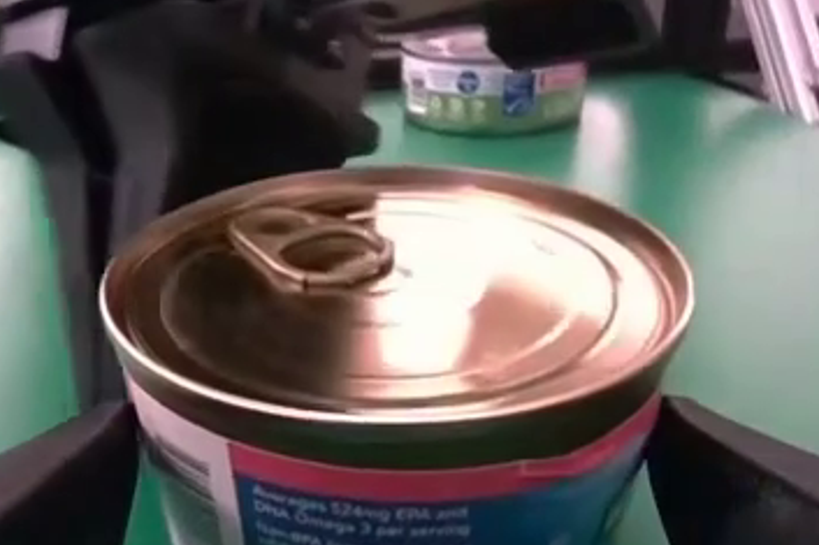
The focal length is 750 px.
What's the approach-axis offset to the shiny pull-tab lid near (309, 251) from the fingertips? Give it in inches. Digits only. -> 0.9
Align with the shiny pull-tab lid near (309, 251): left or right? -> left
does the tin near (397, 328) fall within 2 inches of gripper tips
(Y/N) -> Y
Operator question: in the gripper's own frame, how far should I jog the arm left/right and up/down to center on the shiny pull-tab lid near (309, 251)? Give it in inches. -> left by 0.6, up by 0.9
